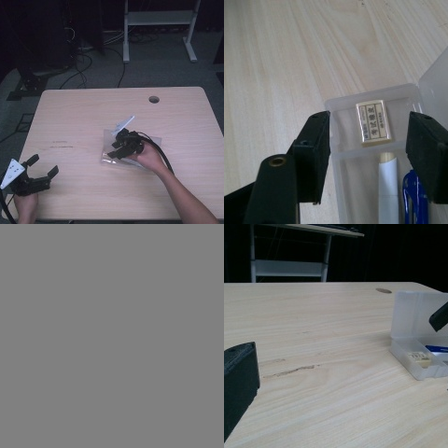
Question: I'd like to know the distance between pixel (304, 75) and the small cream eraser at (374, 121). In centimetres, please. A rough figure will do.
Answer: 8 cm

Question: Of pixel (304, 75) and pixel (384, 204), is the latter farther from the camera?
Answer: no

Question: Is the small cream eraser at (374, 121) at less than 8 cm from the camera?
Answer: no

